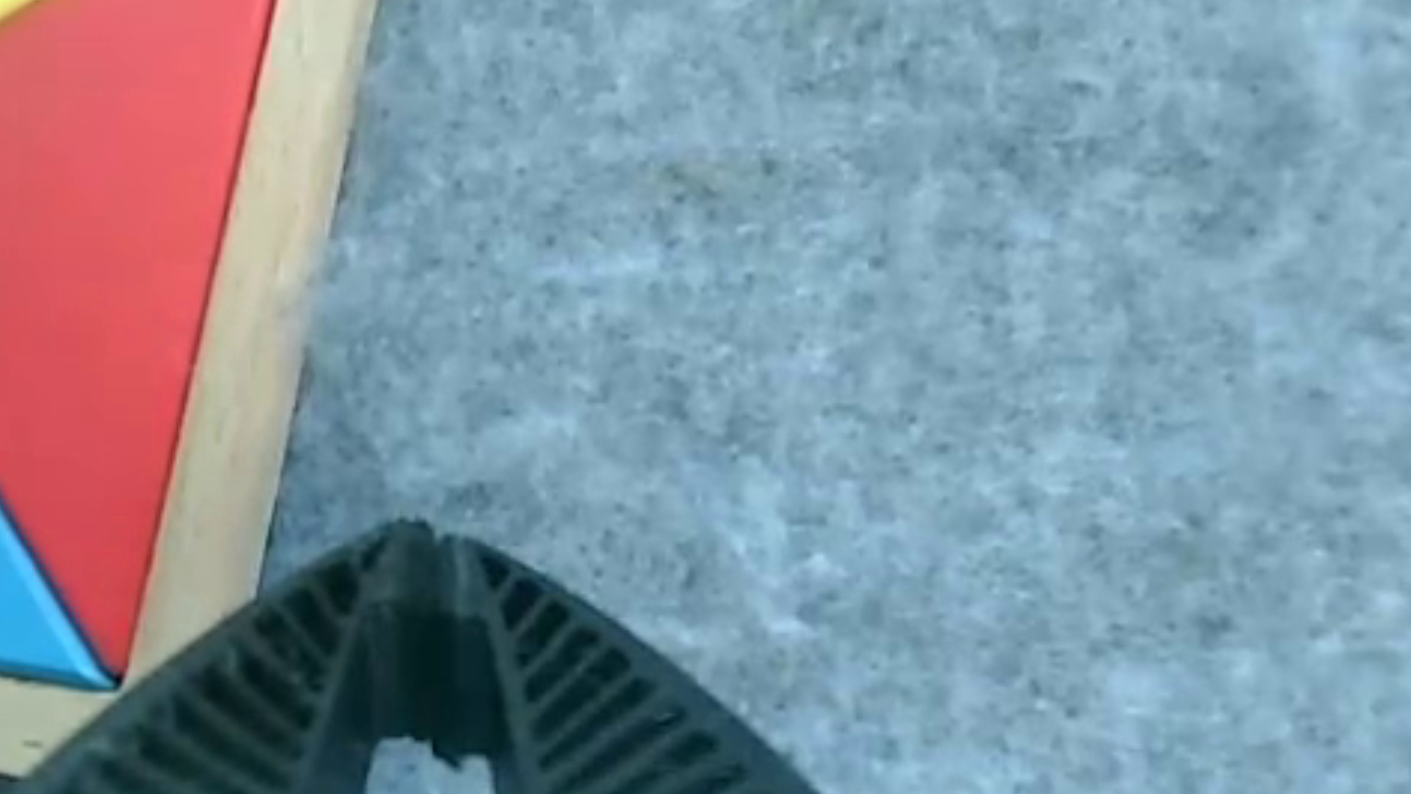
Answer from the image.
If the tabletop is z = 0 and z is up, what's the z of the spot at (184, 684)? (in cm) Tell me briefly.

It's 4.7 cm up.

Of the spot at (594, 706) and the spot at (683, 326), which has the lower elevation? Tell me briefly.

The spot at (683, 326) is lower.

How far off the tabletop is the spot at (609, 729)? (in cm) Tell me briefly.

Its height is 4.8 cm.

